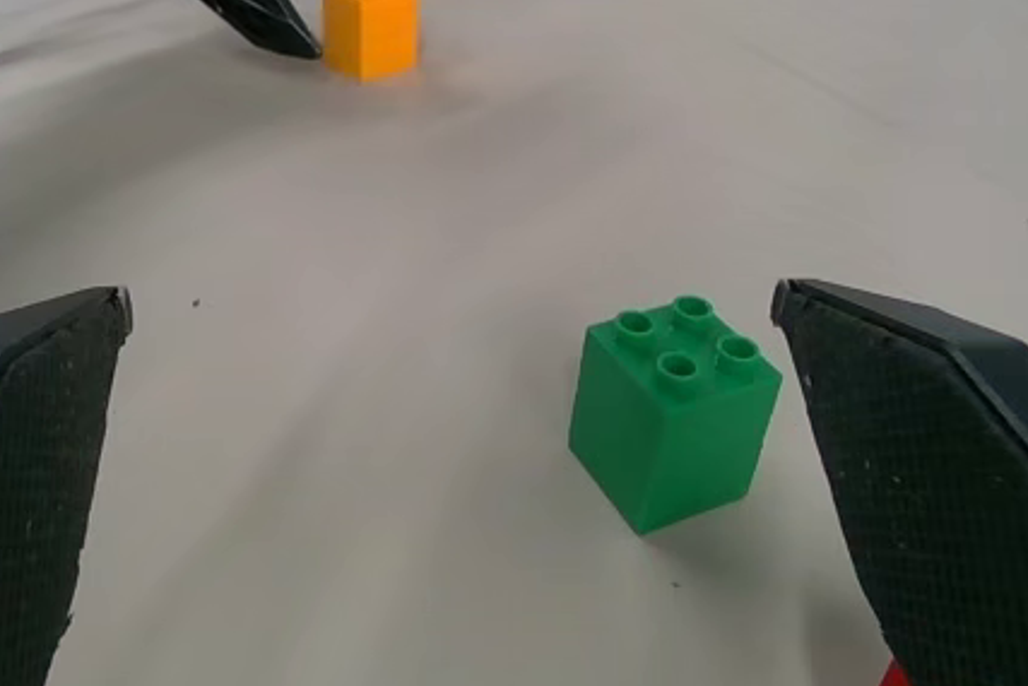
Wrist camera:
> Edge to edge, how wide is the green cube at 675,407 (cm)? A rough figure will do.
5
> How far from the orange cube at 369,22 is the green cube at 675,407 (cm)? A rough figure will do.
26
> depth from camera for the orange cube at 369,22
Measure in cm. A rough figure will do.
42
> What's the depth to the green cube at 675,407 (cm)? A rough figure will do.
20
